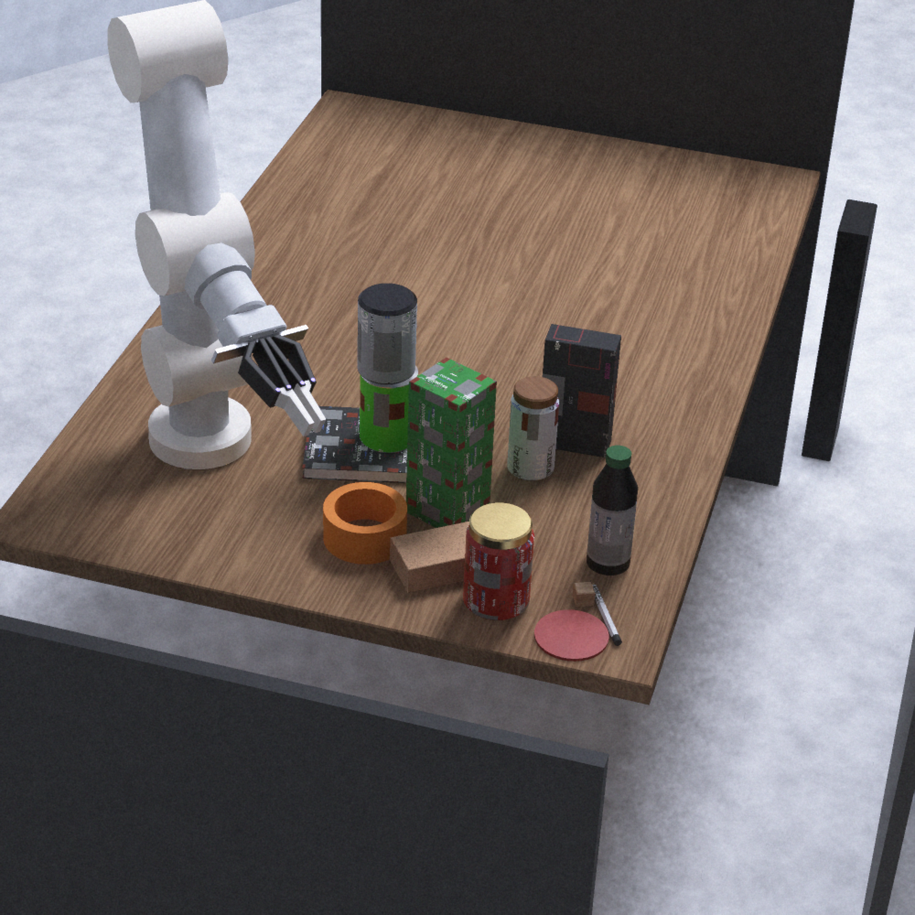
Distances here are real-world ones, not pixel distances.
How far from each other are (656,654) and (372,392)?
511 mm

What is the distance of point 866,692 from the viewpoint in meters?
3.388

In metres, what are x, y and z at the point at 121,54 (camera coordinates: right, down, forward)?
(-0.393, -0.471, 2.484)

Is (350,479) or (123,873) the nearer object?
(123,873)

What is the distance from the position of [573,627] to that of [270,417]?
56.8cm

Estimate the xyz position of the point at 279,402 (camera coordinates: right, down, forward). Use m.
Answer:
(-0.203, -0.063, 2.432)

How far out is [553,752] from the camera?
2.061 meters

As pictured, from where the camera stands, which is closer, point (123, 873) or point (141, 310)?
point (123, 873)

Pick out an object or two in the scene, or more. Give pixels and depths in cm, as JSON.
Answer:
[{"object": "can", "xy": [386, 333], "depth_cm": 263.5}]

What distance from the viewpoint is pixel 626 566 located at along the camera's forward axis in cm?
259.9

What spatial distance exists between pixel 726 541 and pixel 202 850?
1612 mm

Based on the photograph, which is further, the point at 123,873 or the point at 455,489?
the point at 455,489

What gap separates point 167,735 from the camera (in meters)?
2.197

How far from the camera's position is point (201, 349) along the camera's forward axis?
8.735ft

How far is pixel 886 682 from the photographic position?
3.409 meters

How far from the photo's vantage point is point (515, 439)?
271.1 cm

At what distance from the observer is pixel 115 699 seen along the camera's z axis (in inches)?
86.17

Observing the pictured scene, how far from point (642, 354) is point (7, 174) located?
2.122 metres
